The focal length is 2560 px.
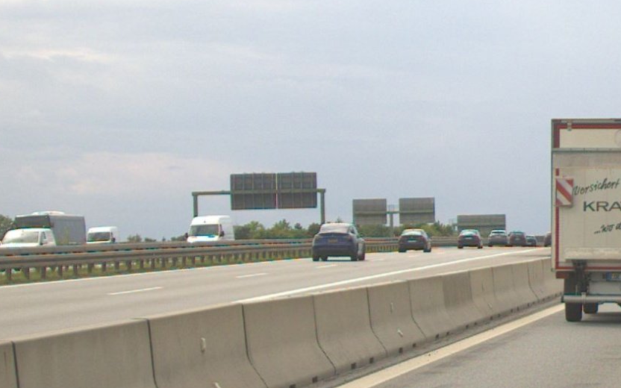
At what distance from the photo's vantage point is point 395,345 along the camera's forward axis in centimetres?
2859

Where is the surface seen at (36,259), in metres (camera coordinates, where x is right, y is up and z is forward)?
(-7.24, -1.73, 68.41)

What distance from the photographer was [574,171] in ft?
125

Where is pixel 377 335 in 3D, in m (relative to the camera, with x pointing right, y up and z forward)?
(0.72, -1.53, 27.89)

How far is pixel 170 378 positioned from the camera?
60.7 ft

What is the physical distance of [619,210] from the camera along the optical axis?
37905 millimetres

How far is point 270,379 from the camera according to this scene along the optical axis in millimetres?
21495

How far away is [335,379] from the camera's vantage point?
2438 cm

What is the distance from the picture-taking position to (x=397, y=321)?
29.4 m

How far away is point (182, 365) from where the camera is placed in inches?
748

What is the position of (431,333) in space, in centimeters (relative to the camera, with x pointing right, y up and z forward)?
(148, -169, 3128)

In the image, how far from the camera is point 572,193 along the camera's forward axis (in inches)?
1505
